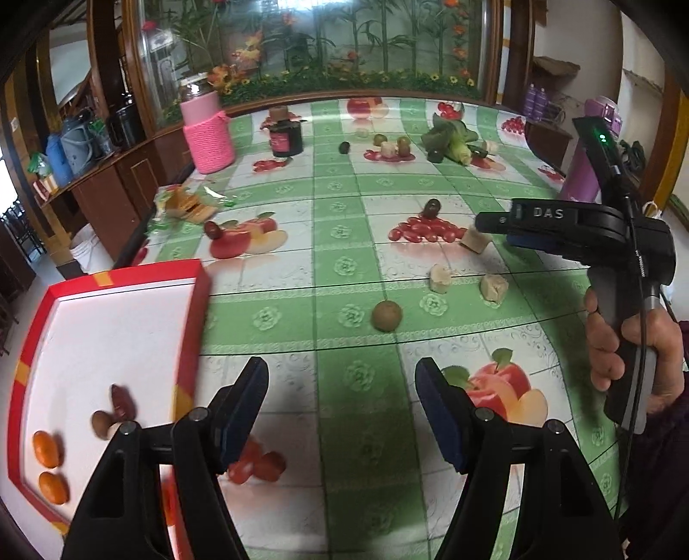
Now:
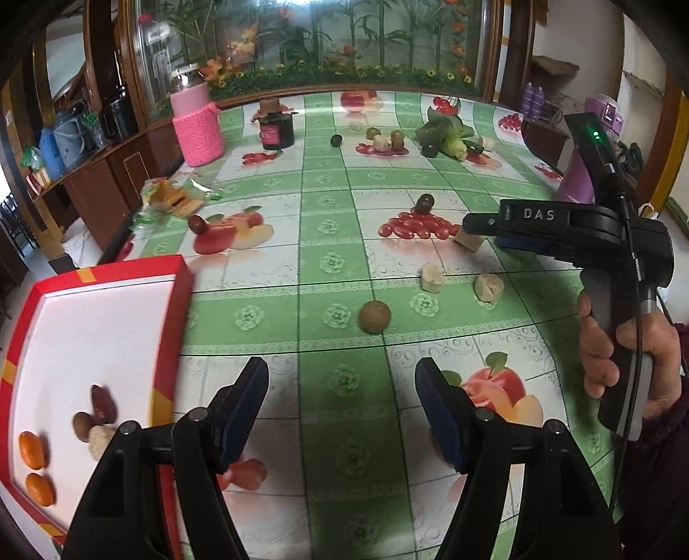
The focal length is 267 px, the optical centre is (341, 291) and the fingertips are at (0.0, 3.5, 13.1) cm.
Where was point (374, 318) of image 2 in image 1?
[386, 317]
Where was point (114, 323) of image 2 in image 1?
[132, 325]
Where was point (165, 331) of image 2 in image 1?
[186, 332]
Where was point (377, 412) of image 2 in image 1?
[390, 405]
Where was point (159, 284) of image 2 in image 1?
[176, 287]
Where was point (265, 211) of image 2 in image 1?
[278, 217]
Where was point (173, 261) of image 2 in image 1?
[191, 265]
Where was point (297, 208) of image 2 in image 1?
[309, 214]
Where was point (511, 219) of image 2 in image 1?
[522, 218]
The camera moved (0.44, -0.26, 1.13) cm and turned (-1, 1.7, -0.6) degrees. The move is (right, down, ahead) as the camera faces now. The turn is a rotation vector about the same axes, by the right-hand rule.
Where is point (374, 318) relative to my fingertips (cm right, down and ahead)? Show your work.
In image 1: (386, 317)
Lens distortion: small
Corrected for the turn = (386, 317) rotated by (1, -1.7, 0.6) degrees = (378, 313)
Disparity in y = 313 - 318 = -5 px, too small to triangulate
Depth by eye ≈ 17.0 cm
Right of the camera = (x - centre x) · depth / focal length = (374 - 341) · 17.0 / 267 = 2.1 cm
Down from the camera = (y - centre y) · depth / focal length = (318 - 291) · 17.0 / 267 = 1.7 cm
Offset = (right, down, depth) - fingertips = (2.1, 1.7, 17.0) - (0.0, 3.5, 13.1) = (2.1, -1.8, 3.9) cm
Is that point where the fingertips would close? no
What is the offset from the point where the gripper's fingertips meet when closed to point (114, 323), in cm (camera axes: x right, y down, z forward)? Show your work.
In image 1: (132, 325)
Lens distortion: too large to triangulate
Depth by eye ≈ 17.1 cm
Right of the camera ≈ -20.2 cm
Down from the camera ≈ 2.8 cm
Offset = (right, down, depth) - fingertips = (-20.2, 2.8, 17.1) - (0.0, 3.5, 13.1) = (-20.2, -0.7, 4.0) cm
Is that point where the fingertips would close? no
